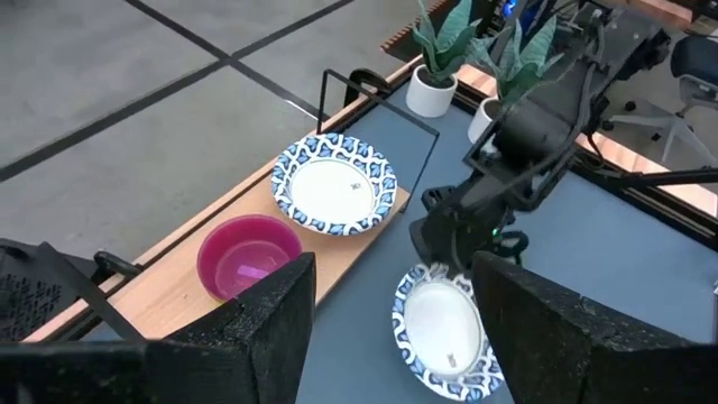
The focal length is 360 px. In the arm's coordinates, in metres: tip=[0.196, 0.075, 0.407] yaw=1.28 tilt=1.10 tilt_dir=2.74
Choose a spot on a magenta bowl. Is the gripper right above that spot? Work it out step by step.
Magenta bowl: pixel (252, 245)
Where the gripper would land: below the image
Error right in the image ≈ -0.089 m
Error up in the image ≈ 0.216 m
Image right, in the arm's axes = (cos(yaw), sin(yaw)) = (cos(1.28), sin(1.28)) = (0.287, 0.958)
Image up, in the arm's axes = (-sin(yaw), cos(yaw)) = (-0.958, 0.287)
Move = error right × image right + error up × image up = -0.089 × (0.287, 0.958) + 0.216 × (-0.958, 0.287) = (-0.232, -0.023) m
New position = tip + move = (0.196, 0.075) + (-0.232, -0.023) = (-0.036, 0.052) m
Distance to move = √((-0.232)² + (-0.023)²) = 0.233 m
Lined up (within 0.02 m)? 0.233 ≥ 0.02, so no
